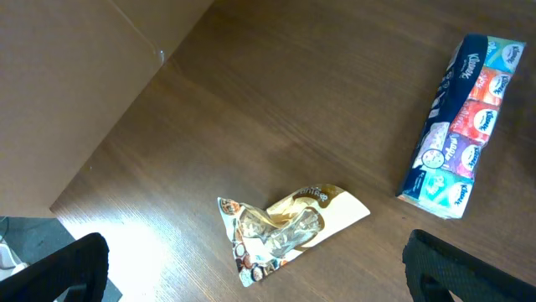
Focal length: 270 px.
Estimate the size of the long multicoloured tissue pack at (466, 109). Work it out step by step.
Physical span ≈ 26.7 cm
Edge pixels: (427, 210), (494, 38)
Span in pixels = √((494 − 427)² + (210 − 38)²) = 185 px
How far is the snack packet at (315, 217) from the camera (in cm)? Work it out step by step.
Physical span ≈ 19.8 cm
Edge pixels: (232, 242), (361, 204)
Span in pixels = √((361 − 232)² + (242 − 204)²) = 134 px
Depth = focal length × physical span ÷ span in pixels = 270 × 19.8 ÷ 134 = 39.9 cm
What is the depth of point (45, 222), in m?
1.604
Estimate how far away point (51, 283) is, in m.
0.070
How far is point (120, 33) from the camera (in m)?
0.477
